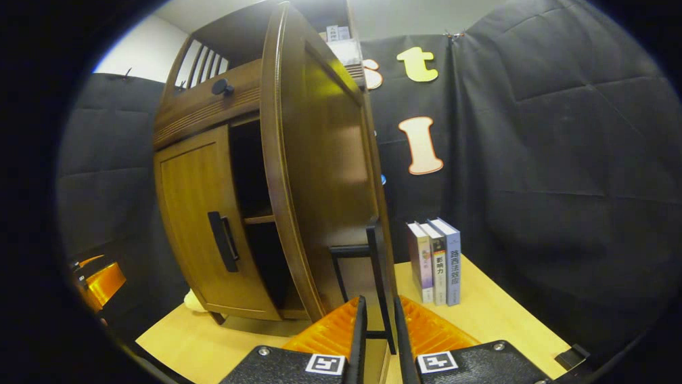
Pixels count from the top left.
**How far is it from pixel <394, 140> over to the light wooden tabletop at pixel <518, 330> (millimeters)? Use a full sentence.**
The light wooden tabletop at pixel <518, 330> lies at a distance from pixel <394, 140> of about 1003 millimeters.

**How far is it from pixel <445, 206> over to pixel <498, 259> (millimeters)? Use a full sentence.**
Pixel <498, 259> lies at a distance from pixel <445, 206> of about 420 millimeters.

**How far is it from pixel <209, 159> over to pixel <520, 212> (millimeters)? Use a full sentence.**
Pixel <520, 212> lies at a distance from pixel <209, 159> of about 890 millimeters.

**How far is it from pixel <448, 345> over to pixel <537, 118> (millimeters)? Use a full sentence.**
Pixel <537, 118> lies at a distance from pixel <448, 345> of about 737 millimeters.

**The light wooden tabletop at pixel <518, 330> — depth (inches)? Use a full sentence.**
From the viewpoint of this photo, the light wooden tabletop at pixel <518, 330> is 10.4 inches away.

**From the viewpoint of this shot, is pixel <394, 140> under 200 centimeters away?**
yep

